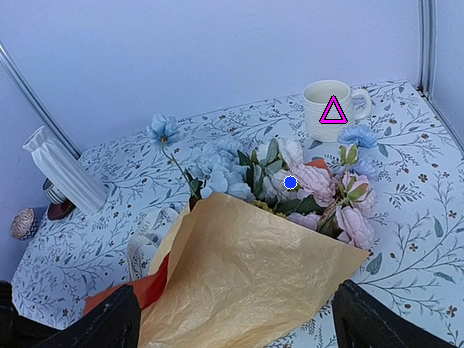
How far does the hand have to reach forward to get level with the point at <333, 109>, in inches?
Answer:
12.9
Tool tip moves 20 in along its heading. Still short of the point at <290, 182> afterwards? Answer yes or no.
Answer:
no
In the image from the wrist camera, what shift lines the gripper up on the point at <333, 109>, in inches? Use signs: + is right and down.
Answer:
6.6, -0.8
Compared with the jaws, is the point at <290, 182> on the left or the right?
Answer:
right
